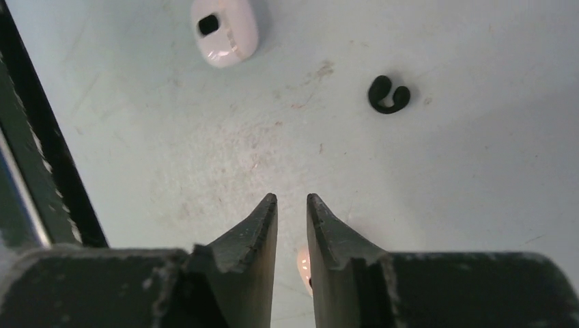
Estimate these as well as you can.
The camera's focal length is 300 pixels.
Work out how far left or right the black earbud seen at (x=380, y=87) is from the claw.
Options: 0.058 m to the right | 0.058 m to the left
0.058 m to the right
Moving forward 0.035 m along where it's aimed, does the hand stay short of the black earbud seen at (x=380, y=87)?
Options: Yes | No
Yes
